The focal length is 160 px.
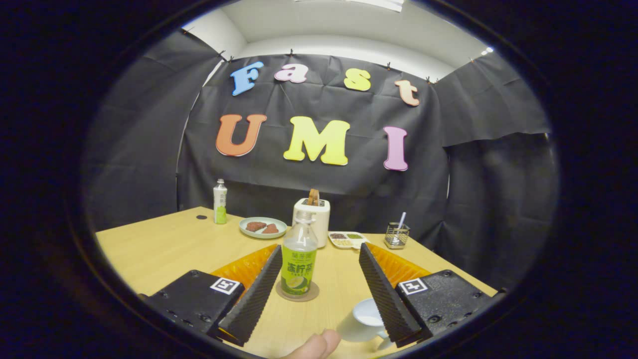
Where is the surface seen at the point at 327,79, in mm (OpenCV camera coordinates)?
(24, -784, 849)

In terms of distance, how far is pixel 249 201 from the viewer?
2.585ft

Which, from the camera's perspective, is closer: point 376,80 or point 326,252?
point 326,252

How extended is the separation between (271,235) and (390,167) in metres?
0.71

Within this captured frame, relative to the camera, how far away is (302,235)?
9.74 inches

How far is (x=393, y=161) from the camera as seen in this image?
2.756 feet

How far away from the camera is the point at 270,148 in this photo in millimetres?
815

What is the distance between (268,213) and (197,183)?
1.727 feet

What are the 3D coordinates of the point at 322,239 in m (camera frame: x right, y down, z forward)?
(-0.003, 0.225, 0.526)

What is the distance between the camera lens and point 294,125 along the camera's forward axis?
32.79 inches

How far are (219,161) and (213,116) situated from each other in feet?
1.21

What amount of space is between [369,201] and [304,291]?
66.4 cm

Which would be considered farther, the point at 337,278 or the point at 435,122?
the point at 435,122

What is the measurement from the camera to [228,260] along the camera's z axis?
32.0 cm

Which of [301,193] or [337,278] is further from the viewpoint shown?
[301,193]

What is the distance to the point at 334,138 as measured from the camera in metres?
0.84

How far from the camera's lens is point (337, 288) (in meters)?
0.29

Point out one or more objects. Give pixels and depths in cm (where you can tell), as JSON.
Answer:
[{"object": "snack tray", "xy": [347, 240], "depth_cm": 58.8}, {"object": "toaster", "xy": [312, 215]}, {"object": "wire holder", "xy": [397, 235]}]
